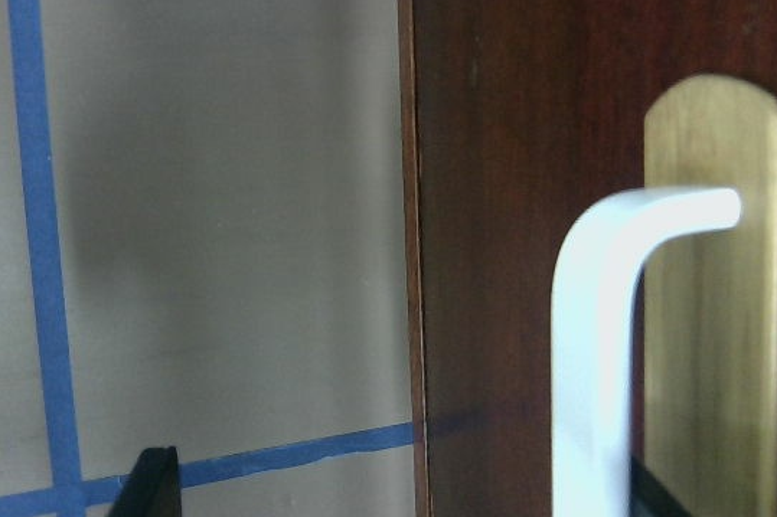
<question>Are my finger tips less than 50 mm off from the brass-coloured plate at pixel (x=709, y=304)? (yes/no)</question>
<answer>no</answer>
<question>With respect to the gripper, is the white handle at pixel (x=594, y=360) located on the left or on the right? Answer in a sentence.</question>
<answer>Pretty sure it's right.</answer>
<question>In the picture from the camera on the wrist, what's the up/down difference between the white handle and the gripper's direction line? Tell me briefly.</question>
<answer>Around 35 mm up, I think.</answer>
